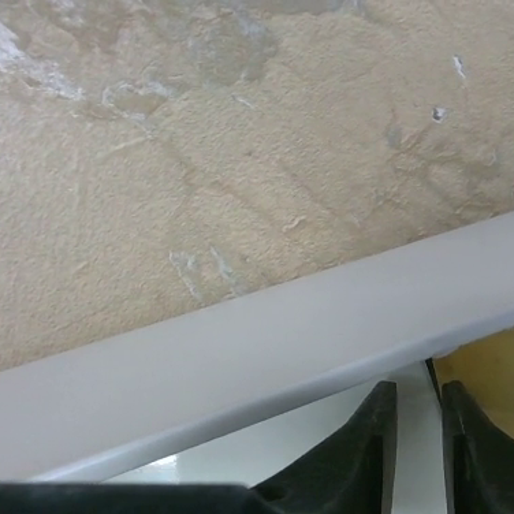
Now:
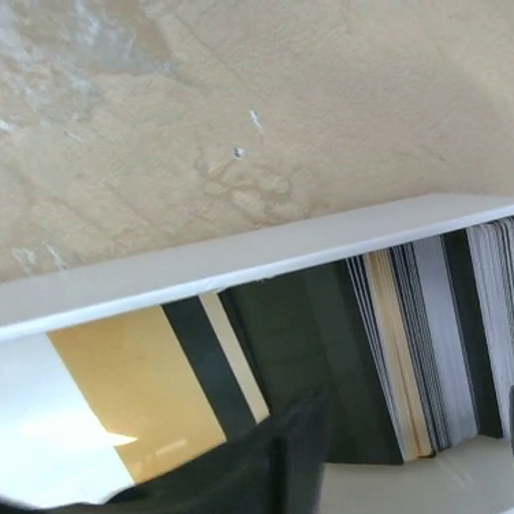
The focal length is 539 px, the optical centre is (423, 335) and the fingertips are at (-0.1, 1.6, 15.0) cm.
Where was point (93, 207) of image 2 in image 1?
[264, 193]
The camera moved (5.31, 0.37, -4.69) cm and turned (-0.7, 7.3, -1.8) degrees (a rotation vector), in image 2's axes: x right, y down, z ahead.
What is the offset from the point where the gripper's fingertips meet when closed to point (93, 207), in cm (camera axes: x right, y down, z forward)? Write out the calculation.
In image 1: (264, 193)
Lens distortion: small
With the camera's turn undone = (264, 193) rotated by (0.7, -7.3, 1.8) degrees = (190, 173)
Shift in x = 190 − 93 = 97 px
Pixels from centre = 190 − 423 = -233 px
Depth = (focal length × move right − pixels from centre × move ahead) / shift = (539 × 5.31 − (-233) × (-4.69)) / 97 = (2862.09 − 1092.77) / 97 = 1769.32 / 97 = 18.2 cm
Right of the camera ≈ -11.3 cm
Down from the camera ≈ -4.4 cm
Offset = (right, down, depth) − fingertips = (-11.3, -4.4, 18.2) − (-0.1, 1.6, 15.0) = (-11.2, -6.0, 3.2) cm
Between the fingers? no
